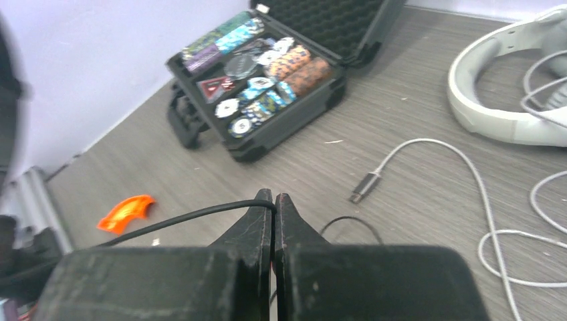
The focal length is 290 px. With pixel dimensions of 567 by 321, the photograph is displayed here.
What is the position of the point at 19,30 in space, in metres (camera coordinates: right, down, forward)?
(-0.460, -0.236, 0.507)

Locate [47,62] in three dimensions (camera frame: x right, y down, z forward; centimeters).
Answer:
(-44.8, -19.6, 55.2)

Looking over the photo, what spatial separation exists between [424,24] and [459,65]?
176mm

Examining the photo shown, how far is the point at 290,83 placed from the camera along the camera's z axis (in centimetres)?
41.4

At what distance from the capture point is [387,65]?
0.473 m

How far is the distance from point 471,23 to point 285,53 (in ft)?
1.026

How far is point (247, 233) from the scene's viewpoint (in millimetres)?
89

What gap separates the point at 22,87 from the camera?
0.183 m

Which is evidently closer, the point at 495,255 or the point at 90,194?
the point at 495,255

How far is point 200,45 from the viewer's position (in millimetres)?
566

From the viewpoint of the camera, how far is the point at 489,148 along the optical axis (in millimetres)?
344

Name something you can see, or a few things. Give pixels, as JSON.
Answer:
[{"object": "thin black cord", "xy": [187, 216]}]

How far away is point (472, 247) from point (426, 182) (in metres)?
0.085

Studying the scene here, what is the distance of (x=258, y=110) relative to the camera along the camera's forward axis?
0.409 metres

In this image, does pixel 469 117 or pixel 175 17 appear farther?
pixel 175 17

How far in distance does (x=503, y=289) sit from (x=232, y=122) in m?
0.372

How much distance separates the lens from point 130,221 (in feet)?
1.468

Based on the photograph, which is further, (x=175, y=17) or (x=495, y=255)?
(x=175, y=17)
